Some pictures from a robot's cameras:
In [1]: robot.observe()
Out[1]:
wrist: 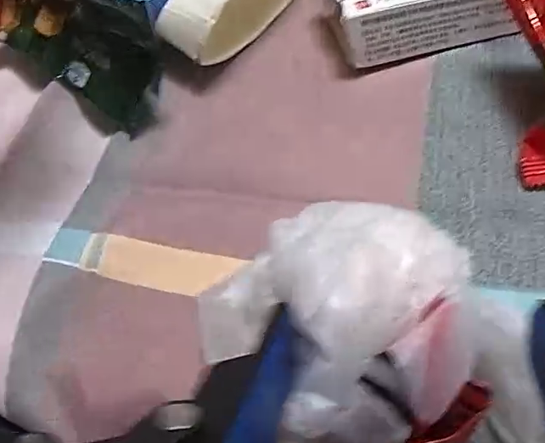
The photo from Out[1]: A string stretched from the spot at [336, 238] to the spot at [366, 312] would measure 1.9cm.
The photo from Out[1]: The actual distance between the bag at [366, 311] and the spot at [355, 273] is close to 0.8cm.
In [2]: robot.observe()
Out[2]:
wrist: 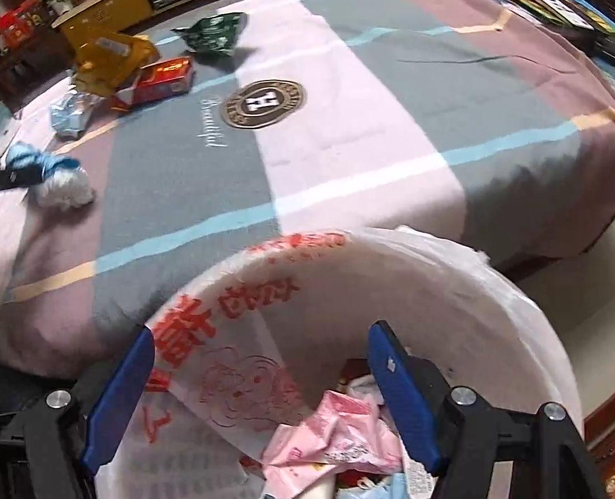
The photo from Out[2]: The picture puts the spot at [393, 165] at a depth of 24.6cm.
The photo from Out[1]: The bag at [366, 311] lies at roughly 10.6cm from the camera.
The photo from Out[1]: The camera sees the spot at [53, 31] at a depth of 21.7cm.
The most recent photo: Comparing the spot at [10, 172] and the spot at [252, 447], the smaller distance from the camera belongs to the spot at [10, 172].
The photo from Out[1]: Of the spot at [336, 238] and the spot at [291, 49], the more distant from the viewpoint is the spot at [291, 49].
